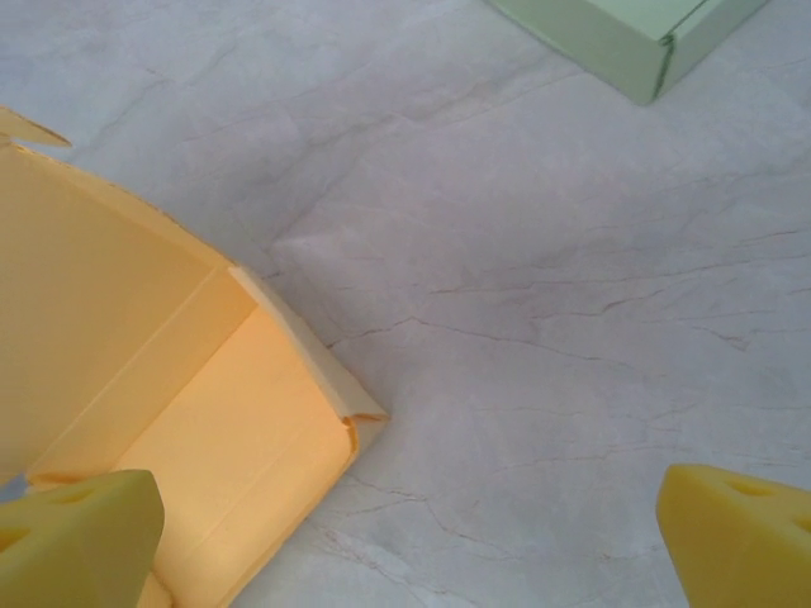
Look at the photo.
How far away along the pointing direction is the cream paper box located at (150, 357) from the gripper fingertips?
13.9 centimetres.
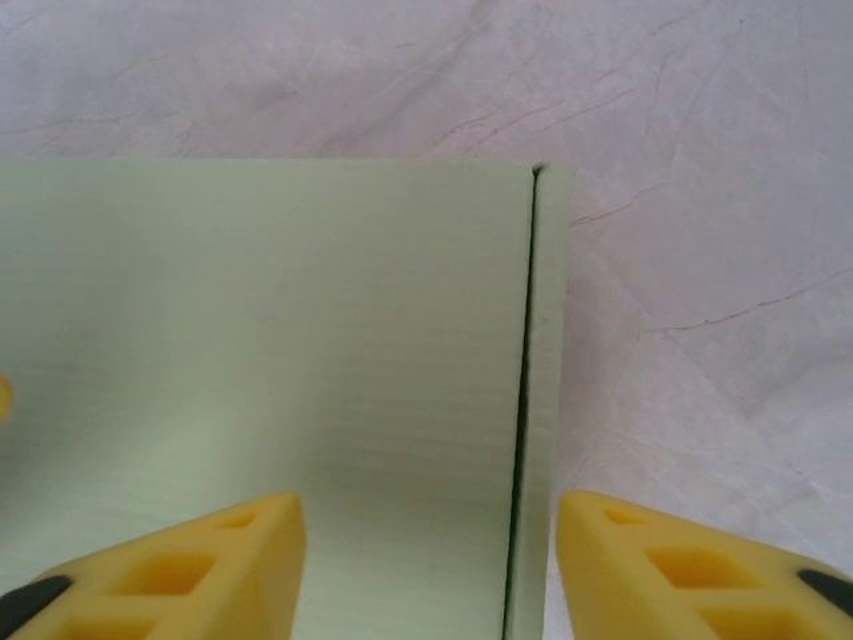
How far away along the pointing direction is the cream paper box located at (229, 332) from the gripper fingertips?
2.5 centimetres.
